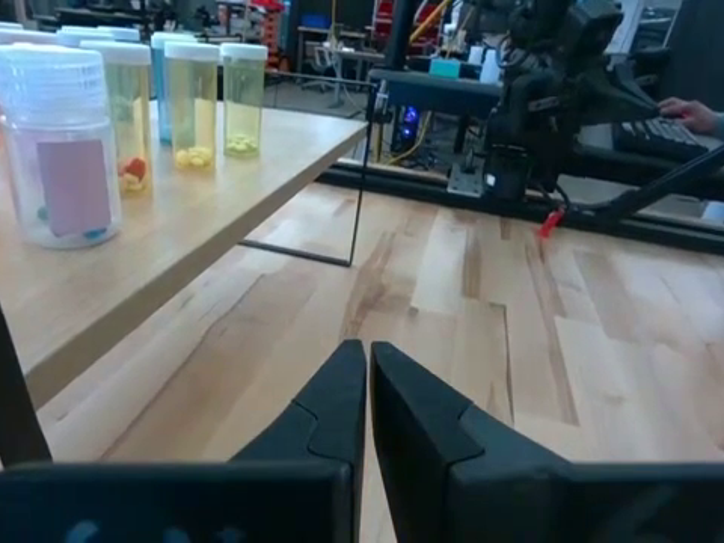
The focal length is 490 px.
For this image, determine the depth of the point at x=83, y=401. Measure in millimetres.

321

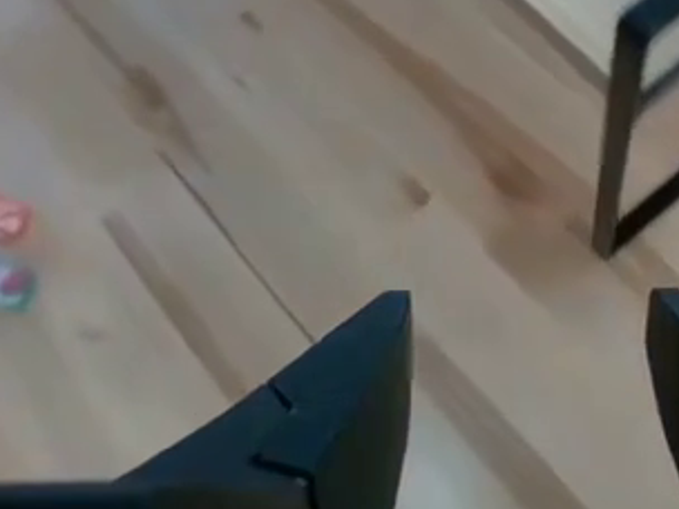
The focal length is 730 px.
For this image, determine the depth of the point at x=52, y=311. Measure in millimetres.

387

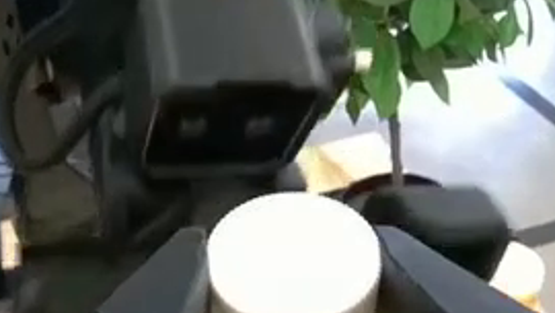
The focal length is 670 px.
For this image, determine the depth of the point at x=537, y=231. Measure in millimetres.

1925

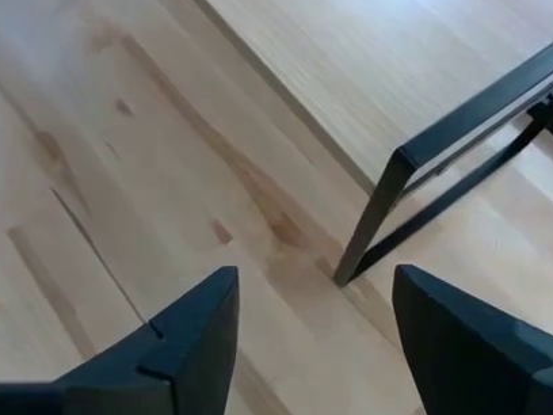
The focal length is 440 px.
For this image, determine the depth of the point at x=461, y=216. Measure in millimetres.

342

